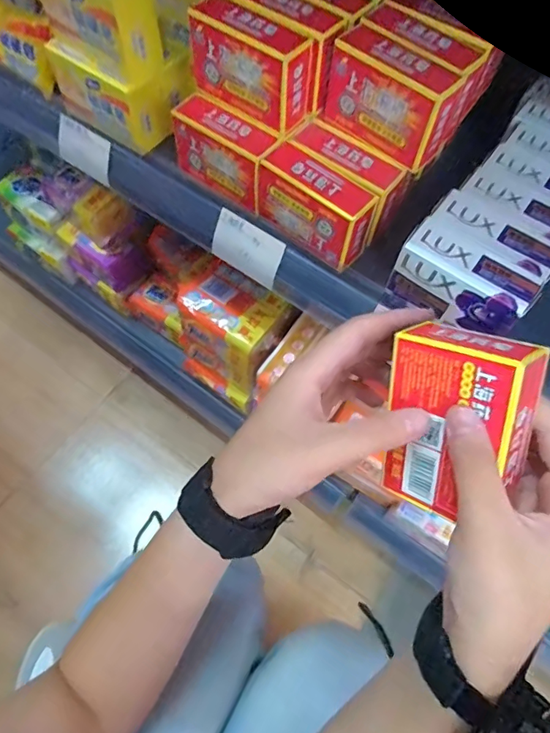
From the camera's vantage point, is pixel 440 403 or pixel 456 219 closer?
pixel 440 403

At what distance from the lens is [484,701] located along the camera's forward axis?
20.5 cm

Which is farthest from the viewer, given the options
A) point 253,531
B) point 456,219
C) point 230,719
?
point 230,719

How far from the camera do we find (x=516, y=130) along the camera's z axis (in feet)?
1.23

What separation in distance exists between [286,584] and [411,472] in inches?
22.41

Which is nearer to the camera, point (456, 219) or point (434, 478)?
point (434, 478)

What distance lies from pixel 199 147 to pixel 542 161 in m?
0.27

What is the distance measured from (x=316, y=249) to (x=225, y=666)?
354mm

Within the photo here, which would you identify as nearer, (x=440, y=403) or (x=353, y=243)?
(x=440, y=403)

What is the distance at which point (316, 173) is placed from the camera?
35.0 cm

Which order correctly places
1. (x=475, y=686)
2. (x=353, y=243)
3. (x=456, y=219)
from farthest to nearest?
1. (x=353, y=243)
2. (x=456, y=219)
3. (x=475, y=686)

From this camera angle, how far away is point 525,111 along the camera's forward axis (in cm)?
38.6

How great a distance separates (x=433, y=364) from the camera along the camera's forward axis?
220 millimetres

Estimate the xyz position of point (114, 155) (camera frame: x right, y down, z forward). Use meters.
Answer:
(-0.156, -0.205, 0.452)

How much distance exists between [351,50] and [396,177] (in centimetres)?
9.1

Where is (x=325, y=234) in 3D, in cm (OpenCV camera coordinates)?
(3.9, -10.2, 36.1)

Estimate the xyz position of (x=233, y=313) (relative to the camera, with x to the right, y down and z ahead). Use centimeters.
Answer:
(-4.7, -6.0, 52.6)

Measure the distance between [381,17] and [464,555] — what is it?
0.36 m

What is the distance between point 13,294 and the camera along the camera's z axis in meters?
0.91

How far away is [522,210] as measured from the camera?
1.107 ft

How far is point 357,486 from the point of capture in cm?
63.5

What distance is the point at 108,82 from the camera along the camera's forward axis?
38.9cm

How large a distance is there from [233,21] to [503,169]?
8.91 inches
